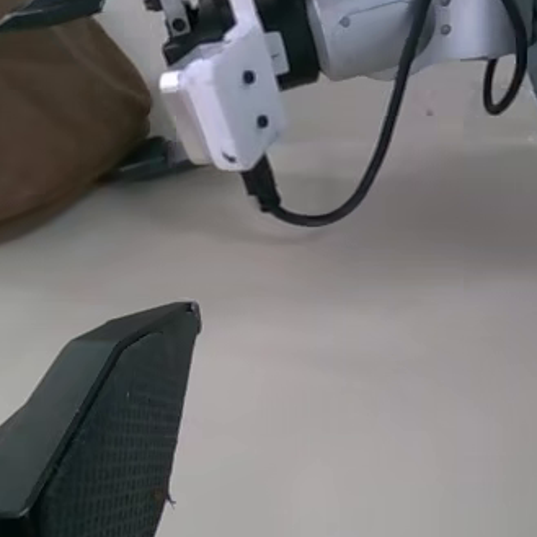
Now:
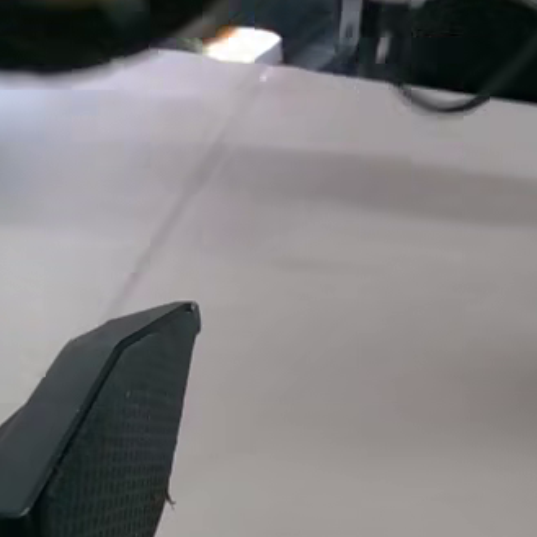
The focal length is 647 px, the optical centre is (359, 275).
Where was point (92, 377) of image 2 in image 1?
on the gripper
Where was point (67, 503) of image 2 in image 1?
on the gripper
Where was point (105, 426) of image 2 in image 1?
on the gripper
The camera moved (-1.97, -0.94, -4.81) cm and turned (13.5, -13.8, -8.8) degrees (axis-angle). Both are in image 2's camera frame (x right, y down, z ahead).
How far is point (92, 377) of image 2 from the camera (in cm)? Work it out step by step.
Same point in image 1: it moves with the camera, so can't triangulate
Depth by eye ≈ 7.0 cm
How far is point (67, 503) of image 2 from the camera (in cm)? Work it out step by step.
Same point in image 1: it moves with the camera, so can't triangulate
Depth by eye ≈ 6.1 cm
